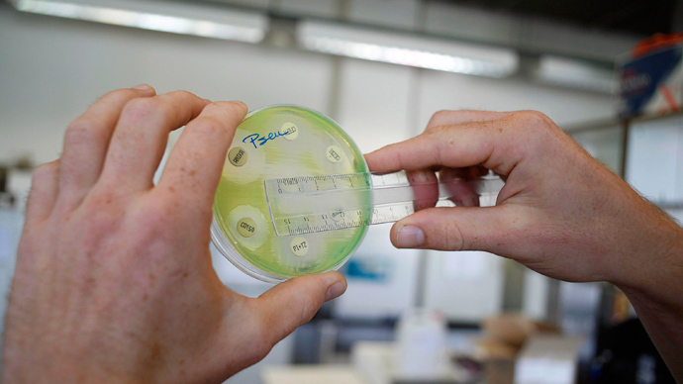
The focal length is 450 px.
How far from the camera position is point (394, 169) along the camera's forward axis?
84cm

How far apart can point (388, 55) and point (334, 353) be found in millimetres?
2896

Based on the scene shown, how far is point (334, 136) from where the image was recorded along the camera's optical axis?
82cm

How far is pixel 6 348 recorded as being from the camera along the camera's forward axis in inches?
20.2

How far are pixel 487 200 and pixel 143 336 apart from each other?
660mm

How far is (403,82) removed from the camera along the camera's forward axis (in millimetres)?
4930

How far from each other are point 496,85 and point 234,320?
5.13 m

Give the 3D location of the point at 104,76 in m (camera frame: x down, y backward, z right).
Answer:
(-1.05, -4.12, -2.16)

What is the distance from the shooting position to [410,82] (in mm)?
4949

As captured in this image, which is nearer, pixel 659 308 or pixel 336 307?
pixel 659 308

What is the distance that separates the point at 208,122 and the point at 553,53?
210 inches

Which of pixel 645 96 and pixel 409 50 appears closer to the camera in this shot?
pixel 645 96

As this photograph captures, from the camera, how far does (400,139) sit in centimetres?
484

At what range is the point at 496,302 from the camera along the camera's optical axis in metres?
5.12

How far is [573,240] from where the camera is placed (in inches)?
30.7

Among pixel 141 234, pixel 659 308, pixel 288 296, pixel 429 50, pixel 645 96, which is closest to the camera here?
pixel 141 234

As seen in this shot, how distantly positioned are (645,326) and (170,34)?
444cm

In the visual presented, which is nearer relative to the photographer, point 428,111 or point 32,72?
point 32,72

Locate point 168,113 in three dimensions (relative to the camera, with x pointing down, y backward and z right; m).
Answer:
(-0.10, -0.56, -0.22)

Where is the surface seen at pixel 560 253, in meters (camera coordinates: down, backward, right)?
(0.11, -0.79, 0.38)

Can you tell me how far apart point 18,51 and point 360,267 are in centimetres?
368

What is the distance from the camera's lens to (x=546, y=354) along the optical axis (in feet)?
7.06

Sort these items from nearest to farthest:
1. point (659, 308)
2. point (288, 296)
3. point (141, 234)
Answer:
1. point (141, 234)
2. point (288, 296)
3. point (659, 308)
